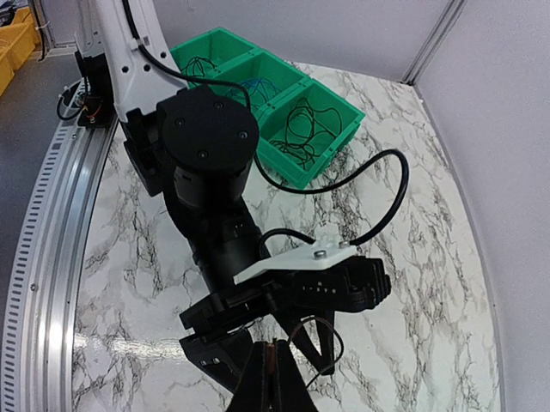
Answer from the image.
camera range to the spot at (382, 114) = 624 millimeters.
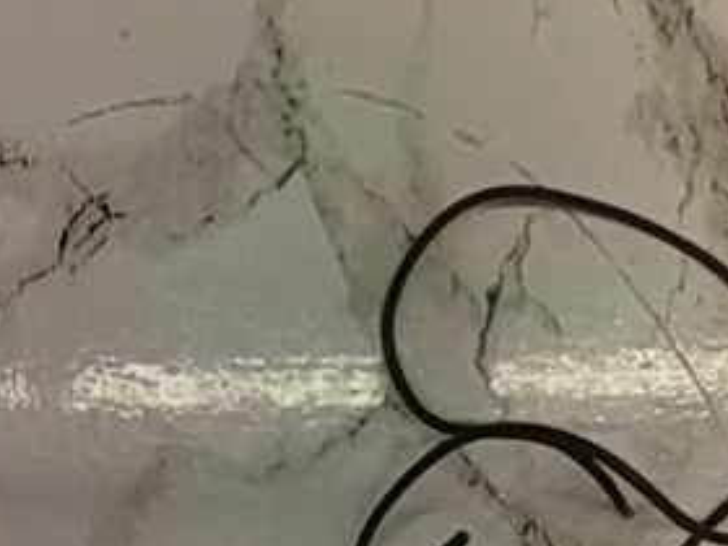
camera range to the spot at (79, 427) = 143 millimeters.
